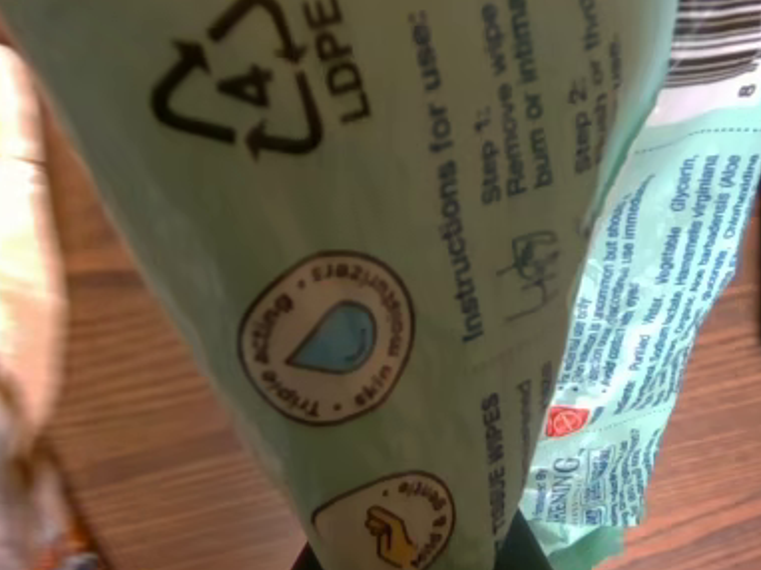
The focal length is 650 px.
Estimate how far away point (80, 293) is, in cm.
19.4
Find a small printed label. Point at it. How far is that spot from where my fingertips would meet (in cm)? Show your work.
Where the fingertips would meet: at (411, 520), depth: about 9.5 cm
Small printed label: at (387, 525), depth: about 6.3 cm
Ahead = object depth - fingertip depth = 6.3 - 9.5 = -3.2 cm
Right of the fingertips: about -0.2 cm
Down from the fingertips: about -1.1 cm
Total distance = sqrt(ahead^2 + right^2 + down^2) = sqrt((-3.2)^2 + (-0.2)^2 + (-1.1)^2) = 3.4 cm
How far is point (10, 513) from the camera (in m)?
0.200
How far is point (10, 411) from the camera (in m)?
0.195
